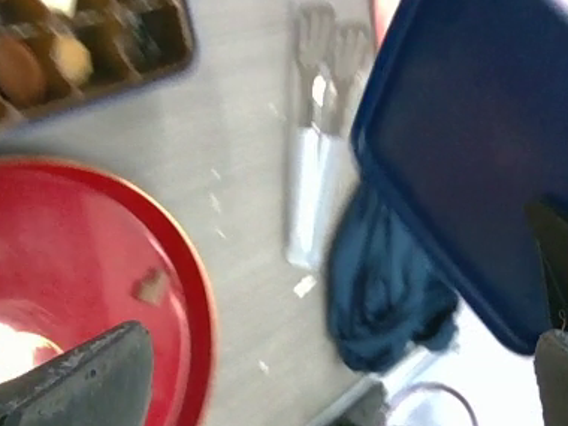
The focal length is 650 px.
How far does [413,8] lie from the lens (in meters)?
0.337

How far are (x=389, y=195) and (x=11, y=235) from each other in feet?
0.788

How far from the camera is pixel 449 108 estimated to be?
13.64 inches

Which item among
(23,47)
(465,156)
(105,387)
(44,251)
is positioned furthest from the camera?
(44,251)

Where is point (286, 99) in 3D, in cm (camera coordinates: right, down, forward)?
(0.4, -10.4, 60.3)

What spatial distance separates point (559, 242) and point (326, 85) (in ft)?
1.230

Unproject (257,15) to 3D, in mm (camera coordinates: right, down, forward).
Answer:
(-20, -168, 567)

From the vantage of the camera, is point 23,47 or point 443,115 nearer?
point 443,115

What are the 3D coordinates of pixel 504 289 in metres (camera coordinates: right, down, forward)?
(0.130, 0.045, 0.366)

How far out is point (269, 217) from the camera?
1.981 feet

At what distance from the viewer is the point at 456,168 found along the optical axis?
35.9cm

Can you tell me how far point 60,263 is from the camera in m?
0.450

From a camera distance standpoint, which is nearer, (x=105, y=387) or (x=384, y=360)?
(x=105, y=387)

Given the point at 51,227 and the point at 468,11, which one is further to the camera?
the point at 51,227

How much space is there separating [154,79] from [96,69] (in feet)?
0.125

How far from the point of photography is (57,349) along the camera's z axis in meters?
0.453

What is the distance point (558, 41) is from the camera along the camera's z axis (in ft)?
0.899

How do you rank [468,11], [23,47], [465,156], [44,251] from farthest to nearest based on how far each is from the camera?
[44,251], [23,47], [465,156], [468,11]

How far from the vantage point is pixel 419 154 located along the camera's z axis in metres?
0.382

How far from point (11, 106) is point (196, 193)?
0.630 ft

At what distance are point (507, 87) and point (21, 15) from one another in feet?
0.899

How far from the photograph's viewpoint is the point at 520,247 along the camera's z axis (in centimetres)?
34.2

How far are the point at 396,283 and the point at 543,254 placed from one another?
0.389 metres
